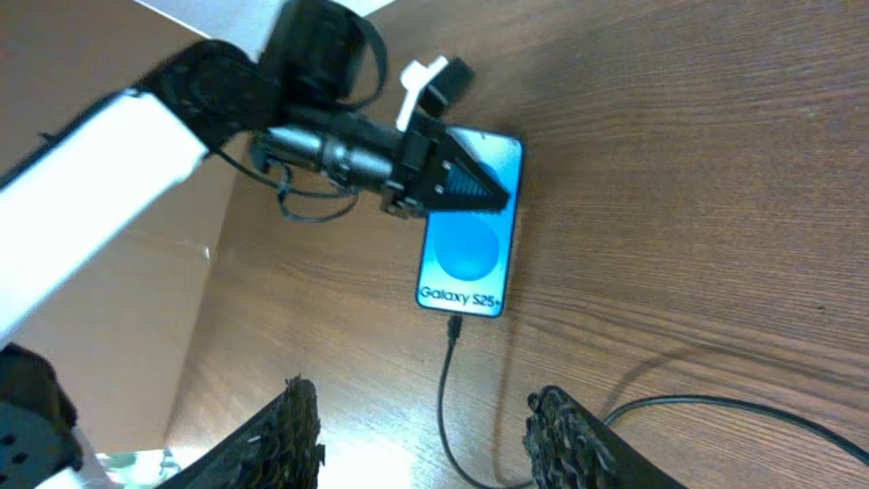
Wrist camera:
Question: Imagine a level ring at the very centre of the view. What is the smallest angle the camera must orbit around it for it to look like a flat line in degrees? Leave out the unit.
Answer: 44

